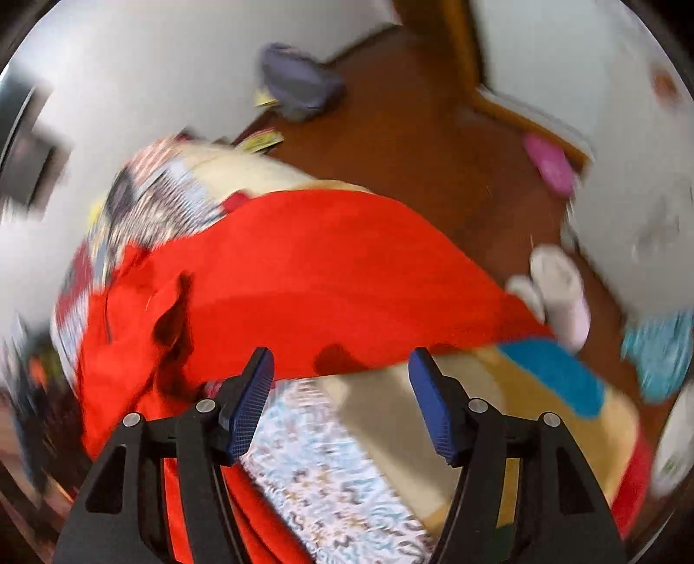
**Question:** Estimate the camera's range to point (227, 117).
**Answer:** about 111.4 cm

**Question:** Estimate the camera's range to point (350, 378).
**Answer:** about 16.1 cm

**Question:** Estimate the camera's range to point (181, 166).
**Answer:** about 39.3 cm

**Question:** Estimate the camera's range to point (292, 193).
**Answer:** about 22.9 cm

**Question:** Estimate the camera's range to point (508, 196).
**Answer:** about 60.7 cm

